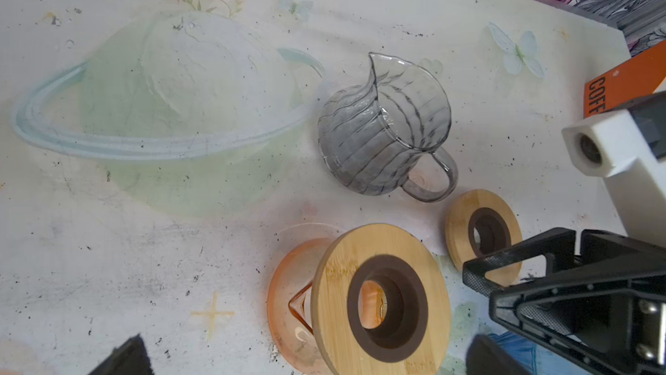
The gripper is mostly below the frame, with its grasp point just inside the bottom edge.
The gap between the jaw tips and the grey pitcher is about 19.5 cm.
